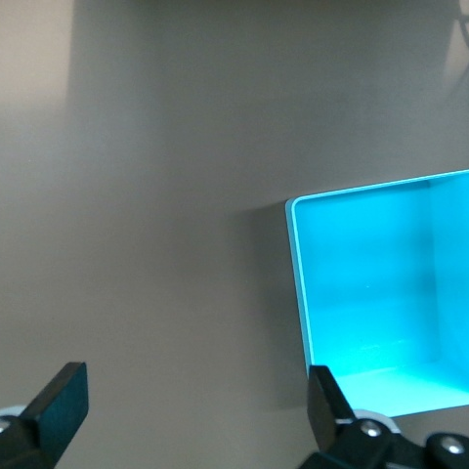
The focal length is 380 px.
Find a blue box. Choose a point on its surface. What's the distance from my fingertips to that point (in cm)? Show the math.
Where the fingertips would meet: at (201, 373), depth ≈ 16.4 cm
Blue box: at (390, 293), depth ≈ 56.8 cm
Ahead = object depth - fingertip depth = 56.8 - 16.4 = 40.4 cm
Right of the fingertips ≈ 25.8 cm
Down from the fingertips ≈ 2.7 cm
Distance = sqrt(ahead^2 + right^2 + down^2) = sqrt(40.4^2 + 25.8^2 + 2.7^2) = 48.0 cm
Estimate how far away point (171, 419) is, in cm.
57.9
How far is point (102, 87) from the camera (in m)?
0.516
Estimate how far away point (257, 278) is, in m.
0.555
